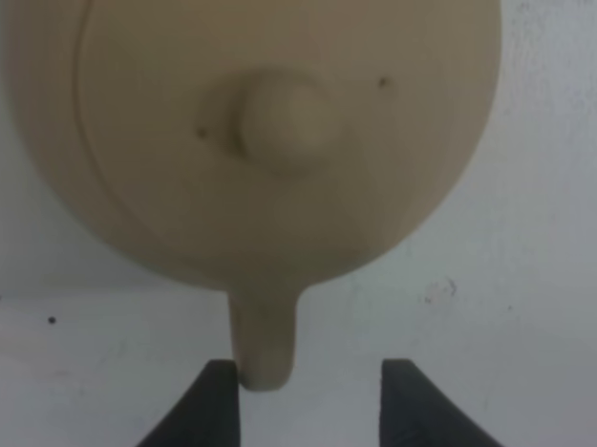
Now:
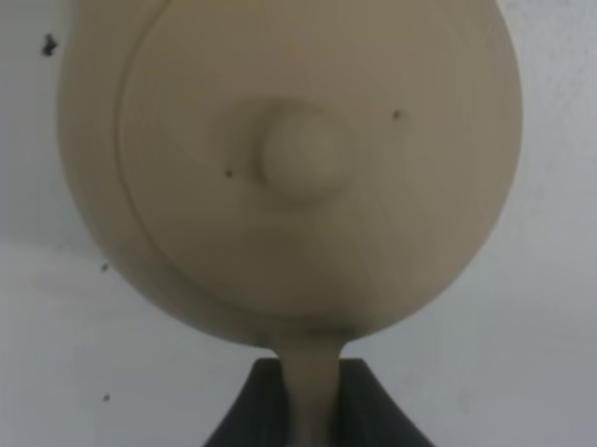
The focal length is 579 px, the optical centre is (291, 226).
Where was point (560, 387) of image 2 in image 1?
[563, 416]
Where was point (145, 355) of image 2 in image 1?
[111, 410]
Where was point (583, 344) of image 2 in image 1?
[588, 372]
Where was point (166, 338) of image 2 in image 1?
[134, 391]
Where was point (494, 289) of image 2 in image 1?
[494, 321]
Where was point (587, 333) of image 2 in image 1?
[593, 361]
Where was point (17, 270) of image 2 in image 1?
out of view
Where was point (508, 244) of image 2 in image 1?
[510, 273]
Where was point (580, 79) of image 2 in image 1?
[590, 95]
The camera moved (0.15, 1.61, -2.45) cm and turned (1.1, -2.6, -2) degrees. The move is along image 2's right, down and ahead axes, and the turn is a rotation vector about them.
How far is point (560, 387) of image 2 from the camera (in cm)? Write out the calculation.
In image 1: (563, 416)
Lens distortion: small
With the camera's turn undone = (563, 416) rotated by (-1.1, 2.6, 2) degrees = (591, 443)
Shift in y = 443 − 387 = 56 px
Pixels from centre = 443 − 226 = 217 px
Depth = (focal length × move down − pixels from centre × move ahead) / shift = (579 × 1.61 − 217 × (-2.45)) / 56 = (932.19 − (-531.65)) / 56 = 1463.84 / 56 = 26.1 cm
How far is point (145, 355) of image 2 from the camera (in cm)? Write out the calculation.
In image 1: (111, 410)
Lens distortion: small
With the camera's turn undone = (111, 410) rotated by (-1.1, 2.6, 2) degrees = (132, 414)
Shift in y = 414 − 355 = 59 px
Pixels from centre = 414 − 226 = 188 px
Depth = (focal length × move down − pixels from centre × move ahead) / shift = (579 × 1.61 − 188 × (-2.45)) / 59 = (932.19 − (-460.6)) / 59 = 1392.79 / 59 = 23.6 cm
